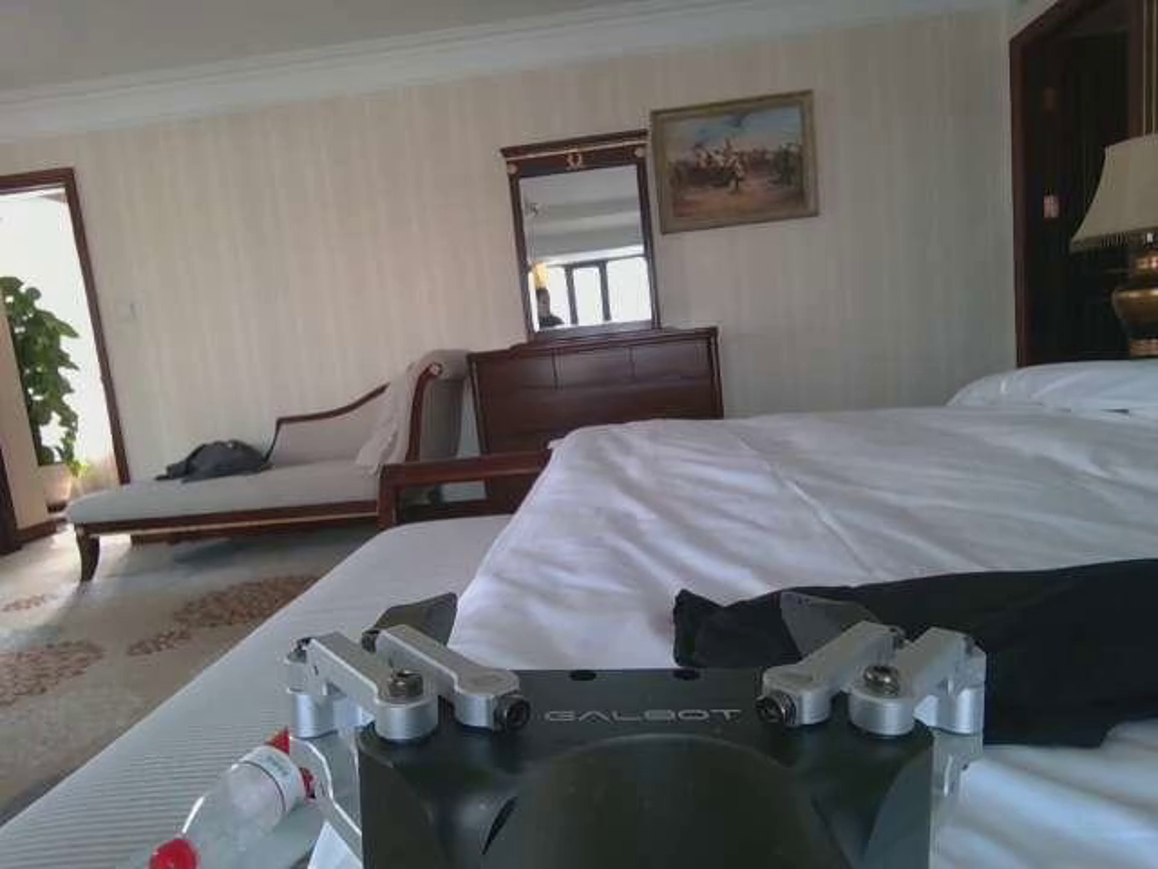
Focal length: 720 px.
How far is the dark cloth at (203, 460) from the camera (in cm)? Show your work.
True size: about 47.1 cm
Edges: (167, 466), (260, 453)
Size in the image = sqrt((260 - 167)^2 + (466 - 453)^2) = 94 px
Distance = focal length * true size / size in the image = 720 * 47.1 / 94 = 360.8 cm
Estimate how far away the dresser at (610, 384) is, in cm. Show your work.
True size: about 114.3 cm
Edges: (474, 403), (716, 370)
Size in the image = sqrt((716 - 474)^2 + (403 - 370)^2) = 244 px
Distance = focal length * true size / size in the image = 720 * 114.3 / 244 = 337.3 cm
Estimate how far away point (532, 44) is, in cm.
360.0
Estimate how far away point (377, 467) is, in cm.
327.5
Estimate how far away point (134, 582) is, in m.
3.234
